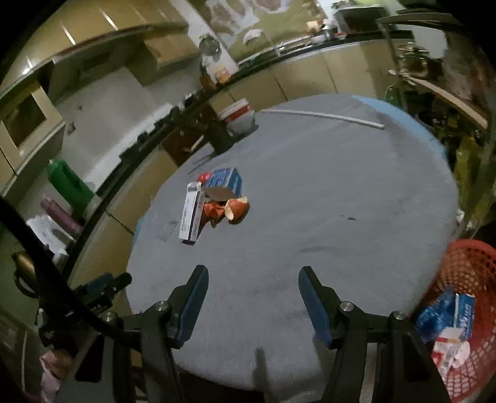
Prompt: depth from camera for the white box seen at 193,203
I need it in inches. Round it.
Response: 15 inches.

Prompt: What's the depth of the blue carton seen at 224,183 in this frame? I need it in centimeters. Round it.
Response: Approximately 37 centimeters.

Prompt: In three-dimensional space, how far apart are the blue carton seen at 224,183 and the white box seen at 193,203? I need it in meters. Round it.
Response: ~0.08 meters

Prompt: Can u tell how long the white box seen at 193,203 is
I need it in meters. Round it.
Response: Around 0.12 meters, longest side.

